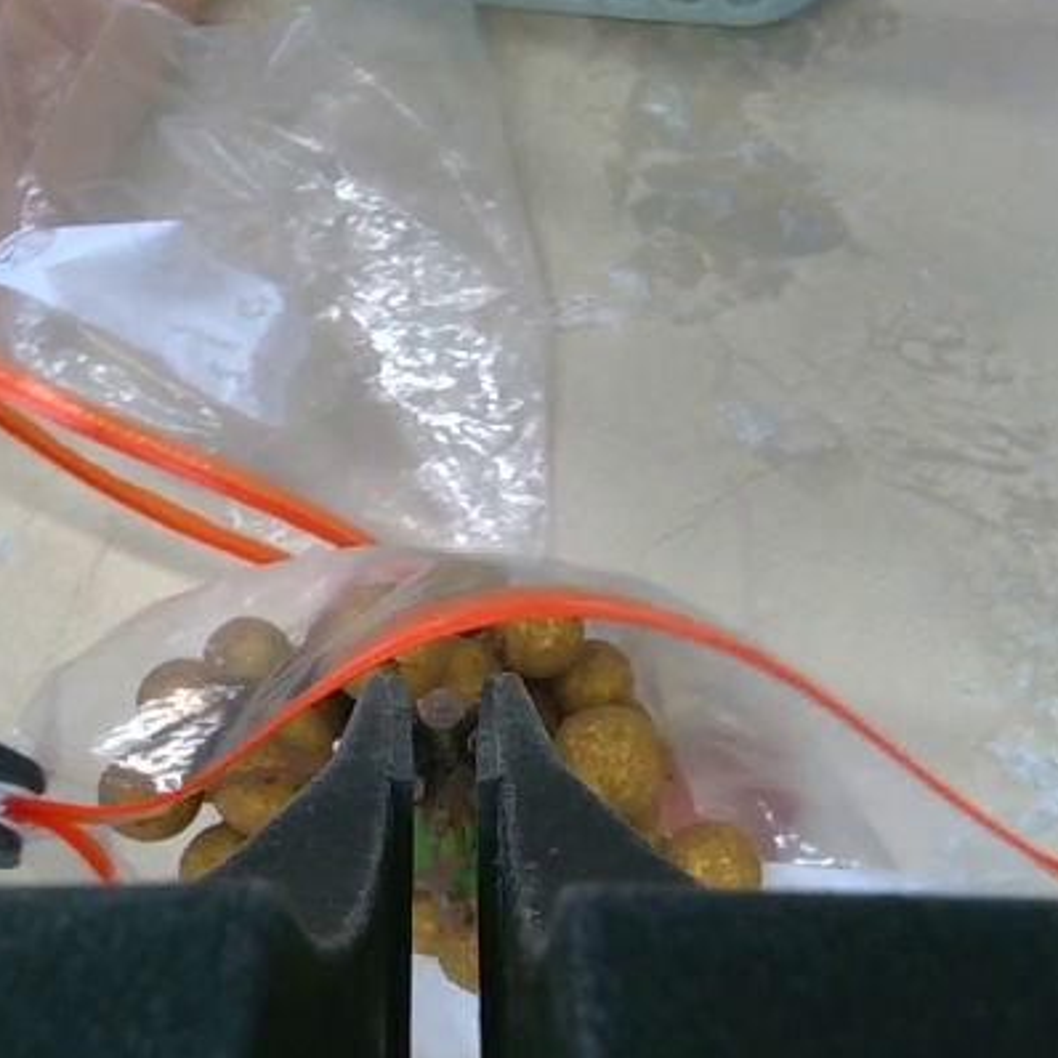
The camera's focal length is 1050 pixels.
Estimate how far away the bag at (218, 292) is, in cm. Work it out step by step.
Real size ≈ 23.0 cm
Endpoints: (196, 538), (242, 27)
Size in pixels = √((242 − 196)² + (538 − 27)²) = 513 px
Depth = focal length × real size / size in pixels = 1050 × 23.0 / 513 = 47.1 cm
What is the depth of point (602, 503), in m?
0.401
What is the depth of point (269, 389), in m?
0.373
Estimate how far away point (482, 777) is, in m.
0.105
